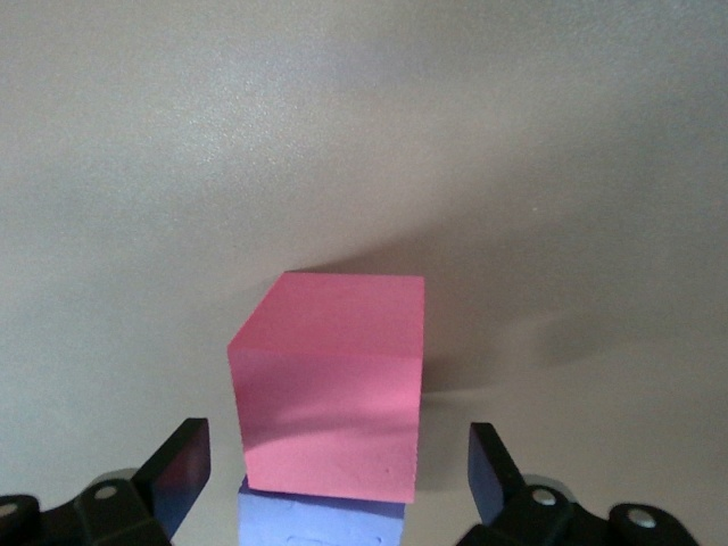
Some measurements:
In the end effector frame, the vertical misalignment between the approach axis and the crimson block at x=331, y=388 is 3.1 cm up.
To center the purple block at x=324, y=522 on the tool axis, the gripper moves 0.5 cm to the left and 2.7 cm down.
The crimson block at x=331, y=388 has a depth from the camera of 13.4 cm.
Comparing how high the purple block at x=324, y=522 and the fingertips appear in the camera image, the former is lower.
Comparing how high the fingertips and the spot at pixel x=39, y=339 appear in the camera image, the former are lower.
